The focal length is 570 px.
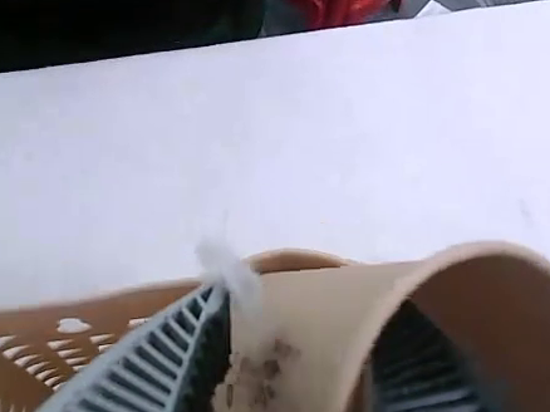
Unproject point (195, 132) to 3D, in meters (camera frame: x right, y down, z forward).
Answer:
(-0.052, -0.048, 0.368)

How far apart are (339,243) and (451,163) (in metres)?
0.099

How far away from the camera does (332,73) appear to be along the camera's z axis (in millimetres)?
398

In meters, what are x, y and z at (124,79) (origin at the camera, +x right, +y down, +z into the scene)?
(-0.099, -0.083, 0.370)

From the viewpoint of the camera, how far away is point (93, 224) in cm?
34.1

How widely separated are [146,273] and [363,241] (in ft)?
0.444

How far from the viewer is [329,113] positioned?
38.9 centimetres

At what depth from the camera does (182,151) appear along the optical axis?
36.3 centimetres

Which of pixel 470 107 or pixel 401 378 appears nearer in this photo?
pixel 401 378

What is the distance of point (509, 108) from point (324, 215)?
16.1cm

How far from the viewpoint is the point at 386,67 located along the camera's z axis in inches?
16.01

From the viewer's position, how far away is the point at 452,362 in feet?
0.342

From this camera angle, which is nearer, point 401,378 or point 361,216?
point 401,378

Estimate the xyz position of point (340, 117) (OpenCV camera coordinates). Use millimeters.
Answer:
(45, -60, 389)

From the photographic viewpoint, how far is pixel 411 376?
0.102 metres

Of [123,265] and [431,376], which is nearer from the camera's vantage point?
[431,376]

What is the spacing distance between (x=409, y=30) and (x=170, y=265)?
243 mm

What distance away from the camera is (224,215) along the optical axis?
35.5 cm

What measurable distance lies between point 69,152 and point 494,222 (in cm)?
27.7

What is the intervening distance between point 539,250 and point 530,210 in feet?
0.088

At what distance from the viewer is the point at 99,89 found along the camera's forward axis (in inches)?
14.40
